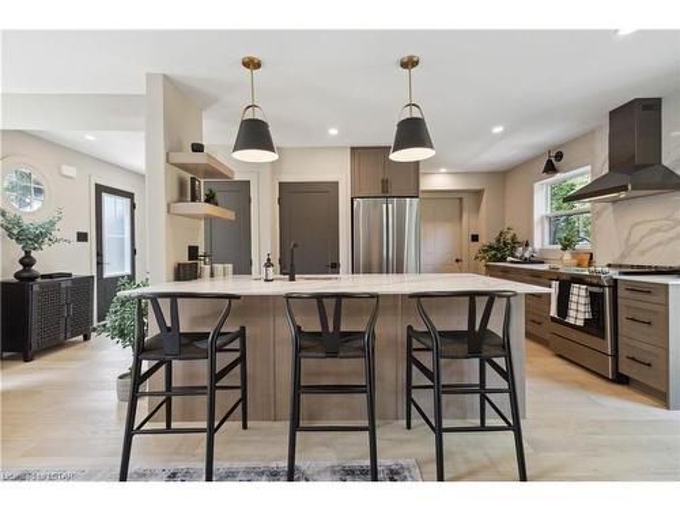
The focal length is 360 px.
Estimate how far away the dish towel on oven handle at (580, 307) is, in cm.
319.3
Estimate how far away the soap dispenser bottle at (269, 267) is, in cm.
270.7
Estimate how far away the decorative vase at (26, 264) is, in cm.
367.8
